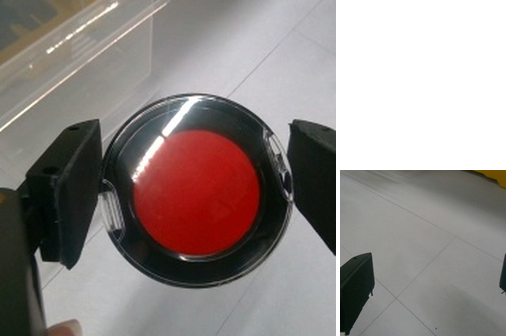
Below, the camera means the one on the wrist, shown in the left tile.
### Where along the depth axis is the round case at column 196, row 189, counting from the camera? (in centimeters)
8.8

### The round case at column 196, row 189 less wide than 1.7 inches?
no

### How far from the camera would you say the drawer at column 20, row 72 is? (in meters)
0.118

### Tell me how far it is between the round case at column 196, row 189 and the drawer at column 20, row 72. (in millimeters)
85

